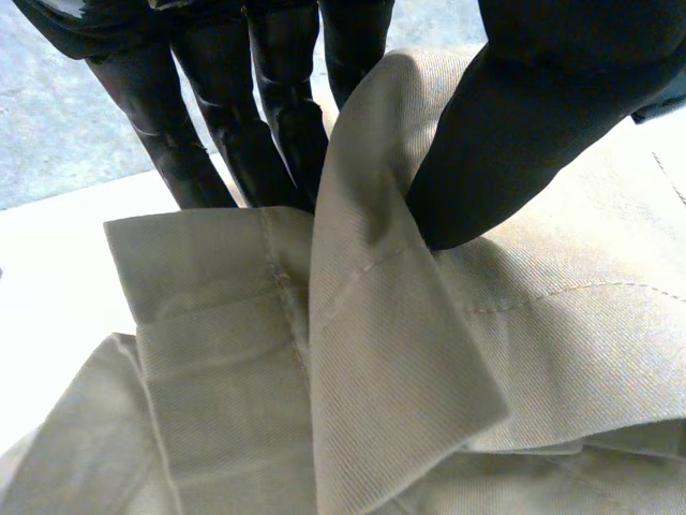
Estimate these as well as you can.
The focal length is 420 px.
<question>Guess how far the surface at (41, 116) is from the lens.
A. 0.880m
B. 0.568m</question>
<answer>B.</answer>
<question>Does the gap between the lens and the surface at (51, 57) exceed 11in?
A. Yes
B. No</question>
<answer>A.</answer>
